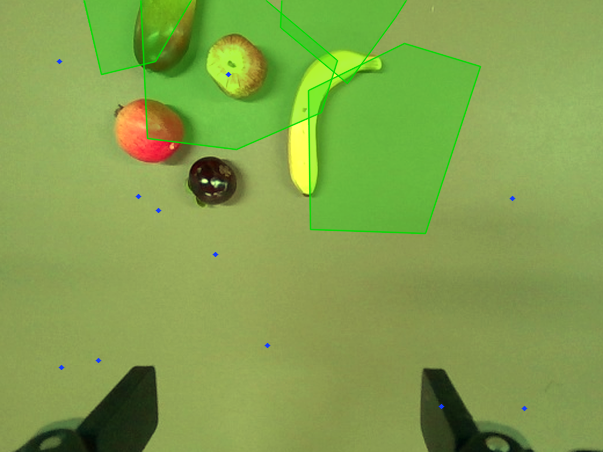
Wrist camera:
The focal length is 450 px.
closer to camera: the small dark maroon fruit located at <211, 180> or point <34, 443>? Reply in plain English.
Pretty sure it's point <34, 443>.
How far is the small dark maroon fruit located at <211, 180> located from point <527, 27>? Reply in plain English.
It comes to 0.437m.
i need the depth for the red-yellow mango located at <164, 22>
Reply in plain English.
I'd say 0.528m.
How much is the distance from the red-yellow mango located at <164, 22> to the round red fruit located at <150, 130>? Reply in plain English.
My estimate is 0.127m.
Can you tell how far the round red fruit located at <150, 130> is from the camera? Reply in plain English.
Roughly 0.536m.
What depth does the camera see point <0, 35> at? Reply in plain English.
About 0.599m.
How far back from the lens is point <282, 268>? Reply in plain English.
0.615m or so.
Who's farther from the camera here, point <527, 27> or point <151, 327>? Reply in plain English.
The farther one is point <151, 327>.
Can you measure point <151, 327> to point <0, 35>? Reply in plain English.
Just about 0.439m.
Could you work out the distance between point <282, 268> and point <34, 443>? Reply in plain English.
roughly 0.510m
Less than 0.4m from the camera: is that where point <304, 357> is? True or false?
false
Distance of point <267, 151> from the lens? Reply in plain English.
0.594m, roughly.
